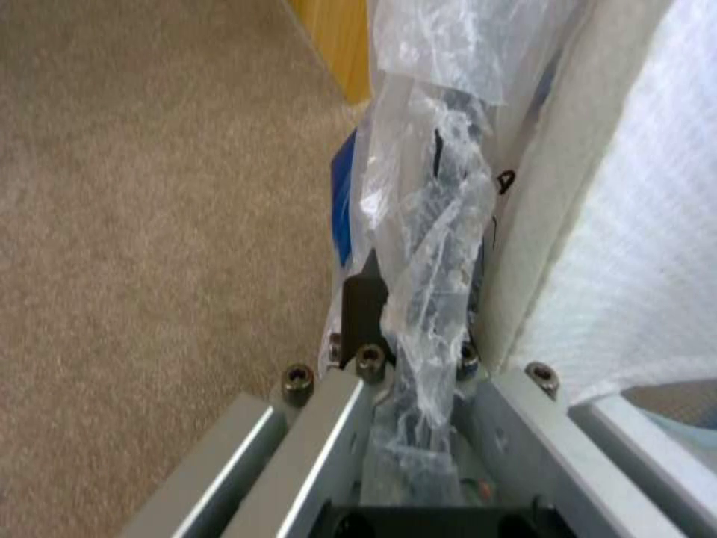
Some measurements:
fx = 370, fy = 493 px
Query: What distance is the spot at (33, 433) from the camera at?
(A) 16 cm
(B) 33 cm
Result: B
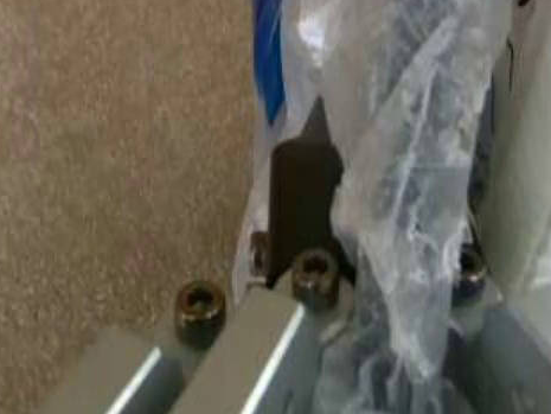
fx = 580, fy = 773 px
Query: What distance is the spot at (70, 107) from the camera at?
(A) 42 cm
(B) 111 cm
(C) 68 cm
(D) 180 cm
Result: A
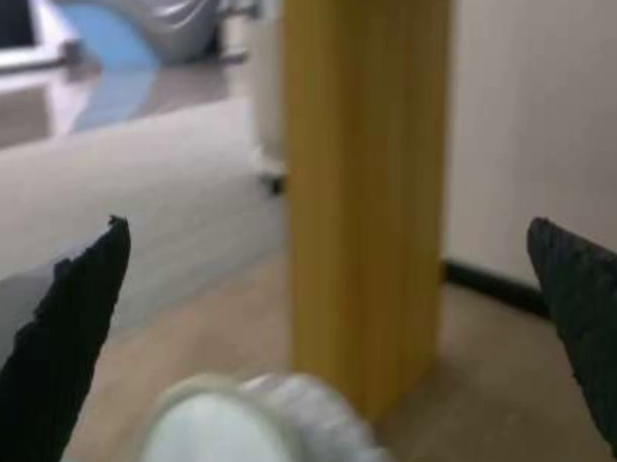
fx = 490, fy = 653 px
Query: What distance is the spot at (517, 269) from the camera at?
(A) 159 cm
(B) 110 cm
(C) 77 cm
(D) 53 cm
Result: B
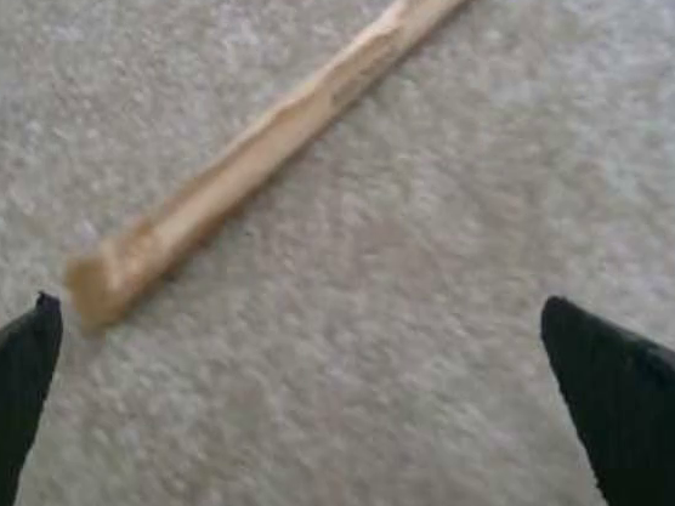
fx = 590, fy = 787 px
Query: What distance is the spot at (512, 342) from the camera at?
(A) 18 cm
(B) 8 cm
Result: A
